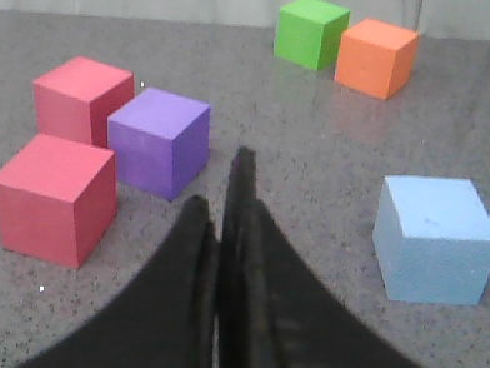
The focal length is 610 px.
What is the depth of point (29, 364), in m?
0.062
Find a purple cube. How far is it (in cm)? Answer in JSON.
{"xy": [159, 130], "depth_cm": 46.2}
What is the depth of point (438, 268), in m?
0.391
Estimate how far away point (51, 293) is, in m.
0.400
